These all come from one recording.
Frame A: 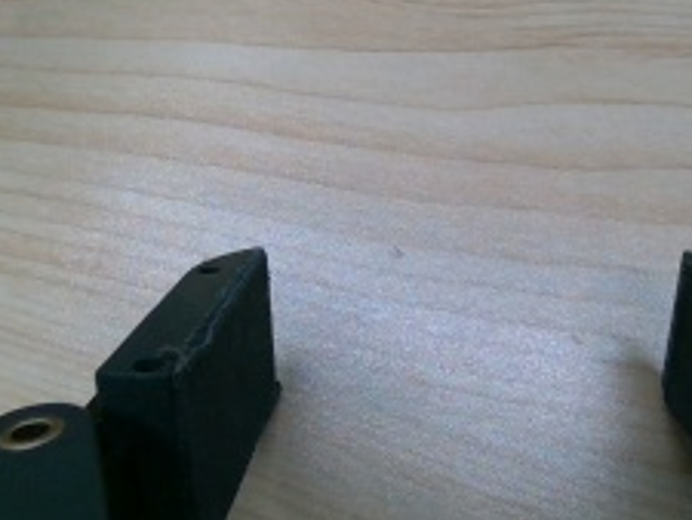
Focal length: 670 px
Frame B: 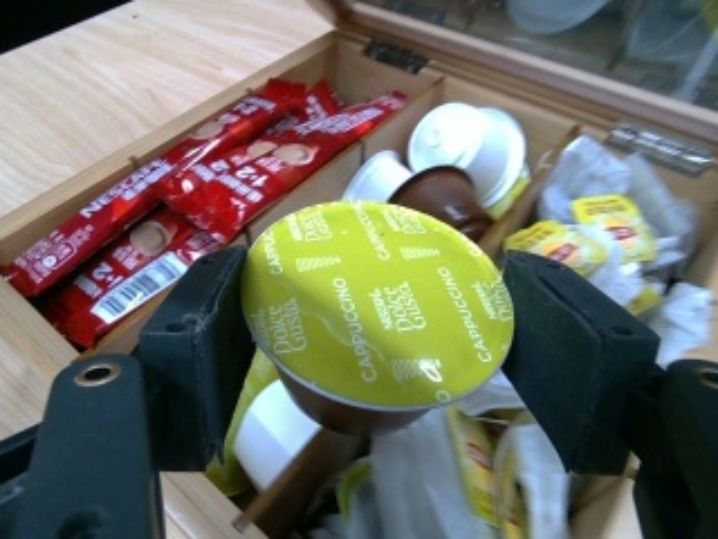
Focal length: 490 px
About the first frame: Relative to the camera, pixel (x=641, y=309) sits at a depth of 10.7 cm.
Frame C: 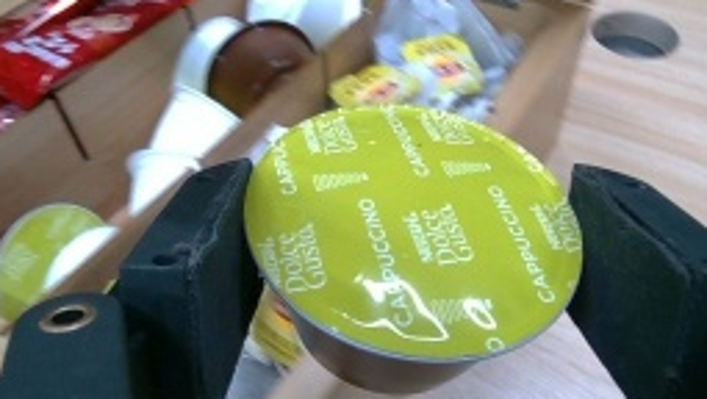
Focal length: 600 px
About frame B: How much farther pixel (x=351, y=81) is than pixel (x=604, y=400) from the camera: 21.0 cm.
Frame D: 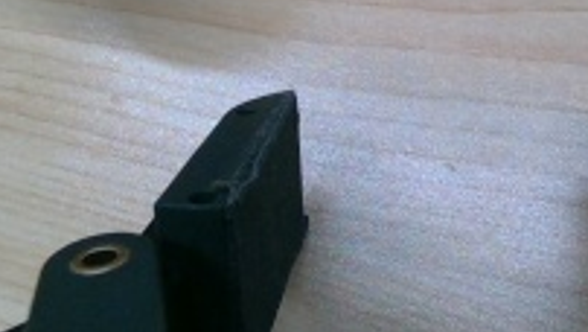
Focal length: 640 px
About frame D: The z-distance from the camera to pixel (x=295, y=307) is 10.4 cm.
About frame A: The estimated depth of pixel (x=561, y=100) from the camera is 13.2 cm.
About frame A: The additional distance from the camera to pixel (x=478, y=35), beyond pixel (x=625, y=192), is 2.4 cm.
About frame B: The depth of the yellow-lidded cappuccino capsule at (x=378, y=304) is 8.3 cm.
